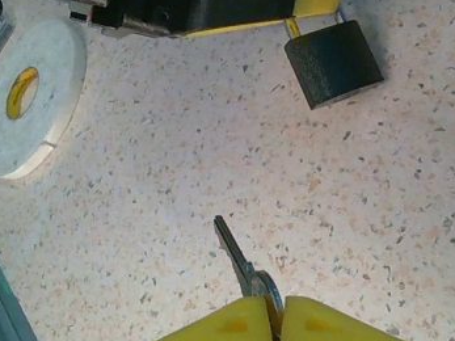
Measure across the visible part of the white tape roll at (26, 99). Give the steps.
True span ≈ 11.9 cm
Opposite edges: (7, 177), (58, 20)
Span in the image = √((58 - 7)² + (177 - 20)²) = 165 px
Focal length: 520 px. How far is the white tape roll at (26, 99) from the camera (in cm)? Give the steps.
Distance = focal length × true span / span in the image = 520 × 11.9 / 165 = 37.5 cm
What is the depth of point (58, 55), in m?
0.361
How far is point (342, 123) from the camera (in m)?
0.216
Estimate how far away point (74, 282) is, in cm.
28.6
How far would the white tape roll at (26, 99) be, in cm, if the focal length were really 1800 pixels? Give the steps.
Distance = focal length × true span / span in the image = 1800 × 11.9 / 165 = 129.8 cm
